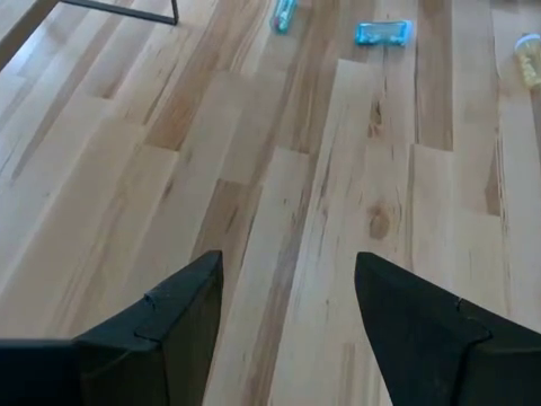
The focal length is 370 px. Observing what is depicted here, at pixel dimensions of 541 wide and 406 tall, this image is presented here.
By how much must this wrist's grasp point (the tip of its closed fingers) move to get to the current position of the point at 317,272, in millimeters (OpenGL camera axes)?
(31, -37, -193)

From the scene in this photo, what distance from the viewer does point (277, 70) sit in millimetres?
409

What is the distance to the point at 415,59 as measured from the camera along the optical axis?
432 millimetres

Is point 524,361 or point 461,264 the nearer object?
point 524,361

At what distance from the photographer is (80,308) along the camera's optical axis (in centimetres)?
27.5

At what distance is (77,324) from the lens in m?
0.270

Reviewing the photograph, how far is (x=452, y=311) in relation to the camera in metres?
0.070

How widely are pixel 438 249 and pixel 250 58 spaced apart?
283mm

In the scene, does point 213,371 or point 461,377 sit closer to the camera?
point 461,377

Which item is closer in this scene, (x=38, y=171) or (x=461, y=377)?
(x=461, y=377)

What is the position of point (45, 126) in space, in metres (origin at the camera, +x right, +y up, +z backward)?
(-0.222, 0.075, -0.353)

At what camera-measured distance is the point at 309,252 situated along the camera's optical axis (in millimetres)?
310

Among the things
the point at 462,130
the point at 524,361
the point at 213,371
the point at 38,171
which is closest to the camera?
the point at 524,361

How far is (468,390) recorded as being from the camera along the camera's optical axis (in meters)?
0.060

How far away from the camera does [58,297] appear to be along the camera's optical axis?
27.8 cm

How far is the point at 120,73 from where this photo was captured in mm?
393

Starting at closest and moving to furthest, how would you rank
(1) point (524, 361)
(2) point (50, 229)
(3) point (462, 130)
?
(1) point (524, 361)
(2) point (50, 229)
(3) point (462, 130)

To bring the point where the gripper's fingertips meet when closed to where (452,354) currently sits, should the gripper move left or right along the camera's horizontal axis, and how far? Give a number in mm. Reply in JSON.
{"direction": "right", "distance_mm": 24}

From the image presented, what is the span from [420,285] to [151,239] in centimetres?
26.1

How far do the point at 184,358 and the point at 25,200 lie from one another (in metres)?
0.321

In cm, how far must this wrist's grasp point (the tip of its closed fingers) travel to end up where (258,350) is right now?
18.6

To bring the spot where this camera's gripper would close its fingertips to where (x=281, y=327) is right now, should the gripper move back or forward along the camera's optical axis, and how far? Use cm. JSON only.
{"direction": "forward", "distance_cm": 17.1}

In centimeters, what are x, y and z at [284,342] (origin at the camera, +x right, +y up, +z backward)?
(1.0, -10.5, -27.5)

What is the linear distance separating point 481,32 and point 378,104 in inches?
7.81

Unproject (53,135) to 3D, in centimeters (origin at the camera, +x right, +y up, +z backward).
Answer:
(-21.1, 6.5, -34.9)

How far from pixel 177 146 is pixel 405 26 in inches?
11.93

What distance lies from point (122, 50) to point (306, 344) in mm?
367
